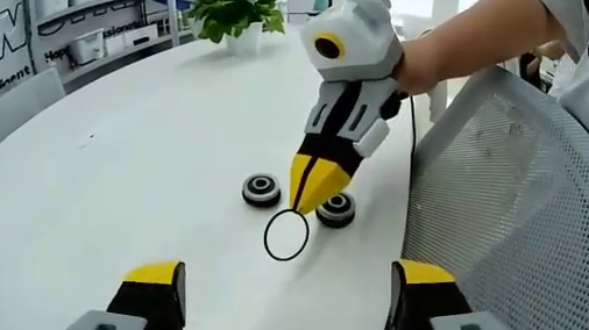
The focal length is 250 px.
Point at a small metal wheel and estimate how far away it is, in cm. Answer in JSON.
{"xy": [335, 213], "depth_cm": 24.2}
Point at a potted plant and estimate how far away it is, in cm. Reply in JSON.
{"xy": [235, 12], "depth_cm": 73.6}
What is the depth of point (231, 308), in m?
0.173
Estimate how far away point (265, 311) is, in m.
0.173
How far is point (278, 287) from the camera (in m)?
0.193
